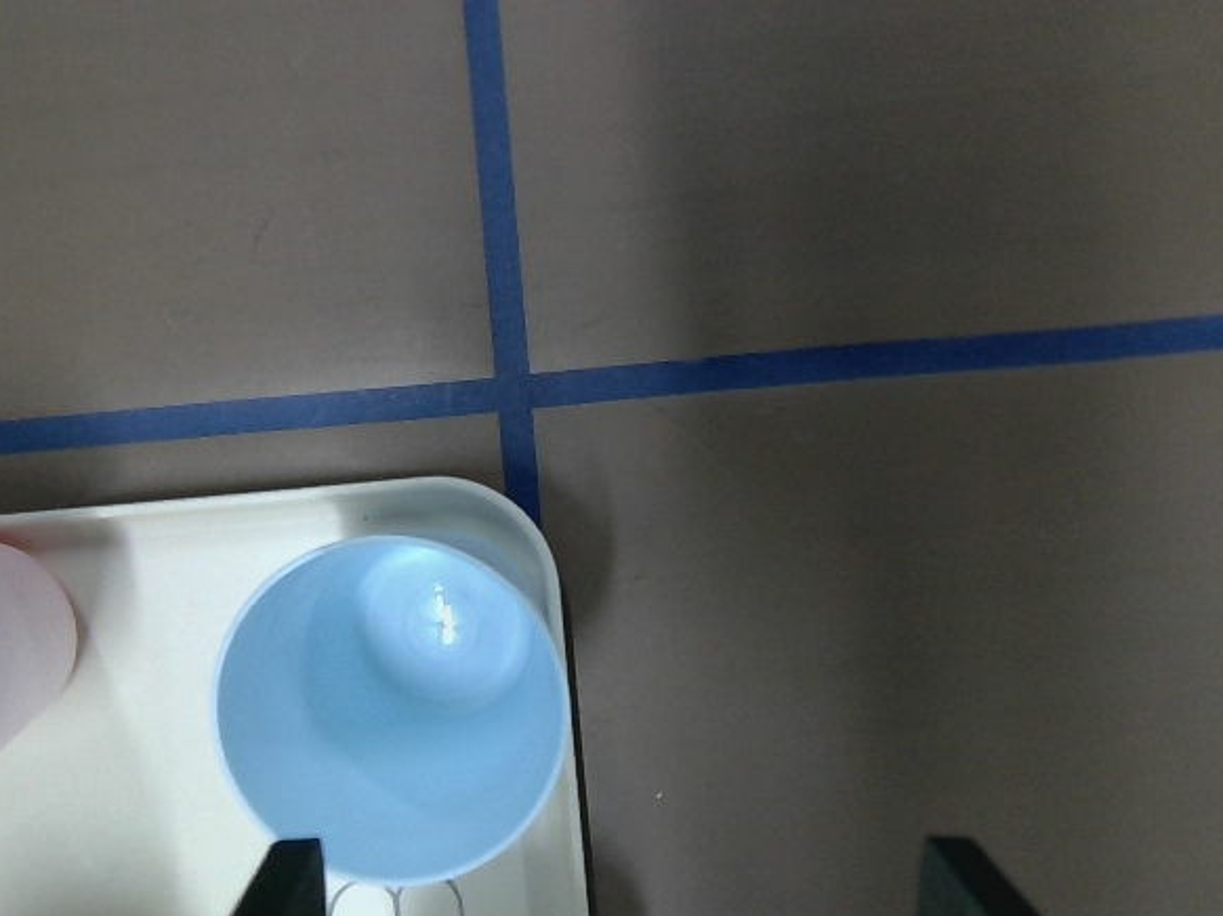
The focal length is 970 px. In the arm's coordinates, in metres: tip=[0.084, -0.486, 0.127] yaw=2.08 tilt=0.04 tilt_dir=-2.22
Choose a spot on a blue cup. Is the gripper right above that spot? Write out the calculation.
Blue cup: at (394, 698)
Spot straight below the gripper: (608, 667)
Offset right in the image ≈ -0.063 m
Offset up in the image ≈ -0.006 m
Image right, in the arm's axes = (cos(yaw), sin(yaw)) = (cos(2.08), sin(2.08)) = (-0.487, 0.873)
Image up, in the arm's axes = (-sin(yaw), cos(yaw)) = (-0.873, -0.487)
Move = offset right × image right + offset up × image up = -0.063 × (-0.487, 0.873) + (-0.006) × (-0.873, -0.487) = (0.036, -0.052) m
New position = tip + move = (0.084, -0.486) + (0.036, -0.052) = (0.120, -0.538) m
Length of the move = √(0.036² + (-0.052)²) = 0.063 m
Lined up (within 0.02 m)? 0.063 ≥ 0.02, so no
